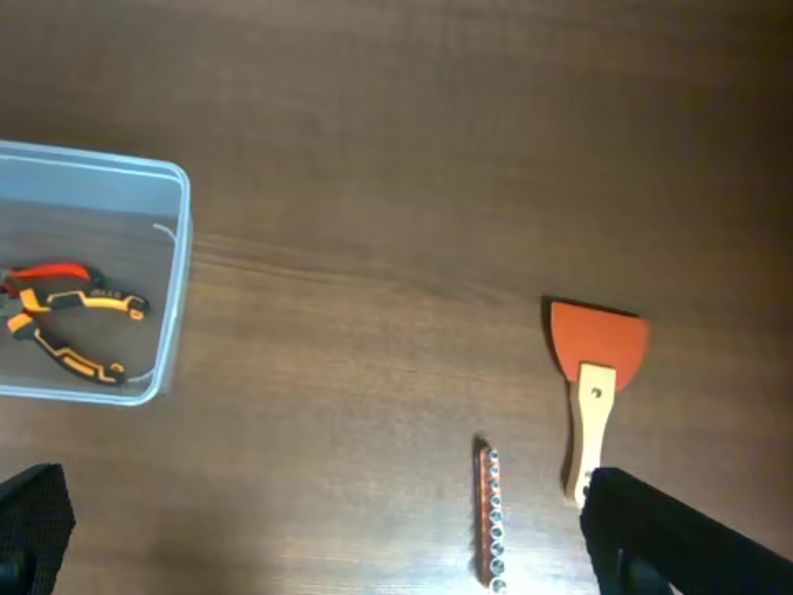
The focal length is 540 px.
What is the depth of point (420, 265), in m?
0.518
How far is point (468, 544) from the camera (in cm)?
46.8
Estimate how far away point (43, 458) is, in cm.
45.4
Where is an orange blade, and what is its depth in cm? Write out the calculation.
Pixel: (598, 337)
Opposite edges: (552, 339), (642, 356)
Apparent span = √((642 − 552)² + (356 − 339)²) = 92 px
Real span ≈ 8.8 cm
Distance from the camera = focal length × real span ÷ apparent span = 540 × 8.8 ÷ 92 = 51.7 cm
